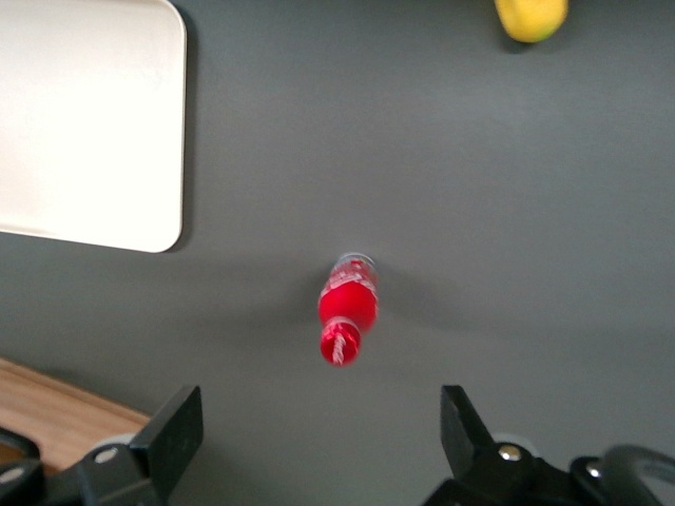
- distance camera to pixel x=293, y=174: 440 mm.
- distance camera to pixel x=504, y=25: 393 mm.
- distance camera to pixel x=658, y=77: 393 mm.
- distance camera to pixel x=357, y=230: 448 mm.
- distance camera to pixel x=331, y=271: 438 mm.
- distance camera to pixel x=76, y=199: 465 mm.
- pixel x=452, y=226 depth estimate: 439 mm.
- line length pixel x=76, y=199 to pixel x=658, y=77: 629 mm.
